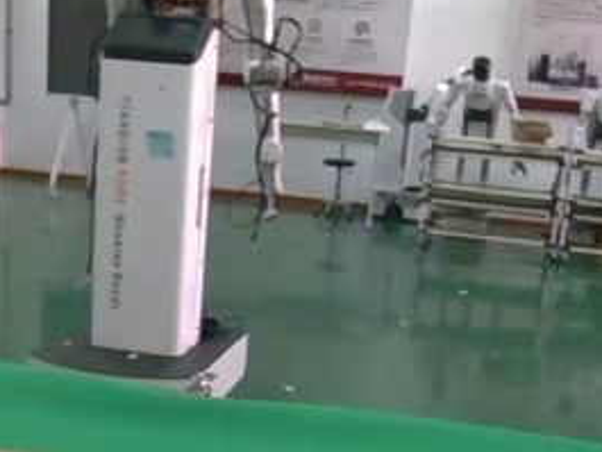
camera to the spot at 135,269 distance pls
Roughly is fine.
2.6 m
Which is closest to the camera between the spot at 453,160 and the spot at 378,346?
the spot at 378,346
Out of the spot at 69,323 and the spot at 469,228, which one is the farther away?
the spot at 469,228
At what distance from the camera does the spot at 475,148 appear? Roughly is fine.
5.9 m
